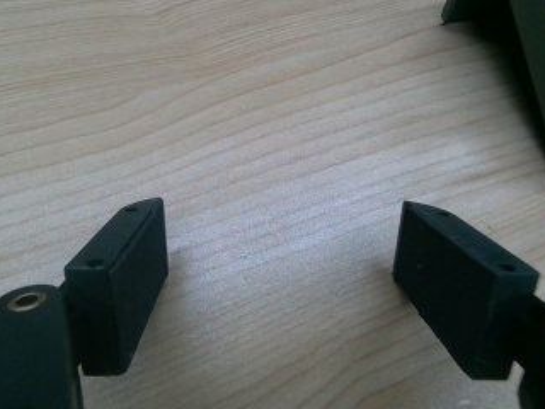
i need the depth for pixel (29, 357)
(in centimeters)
~4.8cm

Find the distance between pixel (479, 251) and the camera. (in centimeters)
~7.1cm

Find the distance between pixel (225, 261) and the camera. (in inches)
~4.4in

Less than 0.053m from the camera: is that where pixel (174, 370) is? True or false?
False

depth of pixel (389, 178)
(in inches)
~5.1in

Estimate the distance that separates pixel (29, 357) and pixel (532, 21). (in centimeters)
~16.9cm

